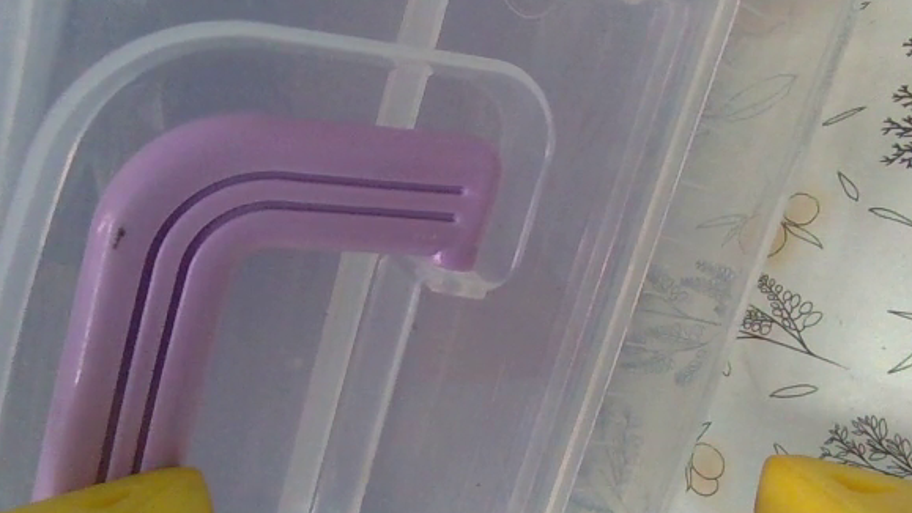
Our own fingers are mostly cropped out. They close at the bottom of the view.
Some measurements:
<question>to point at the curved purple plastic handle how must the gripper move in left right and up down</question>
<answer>left by 1 inch, then up by 2 inches</answer>
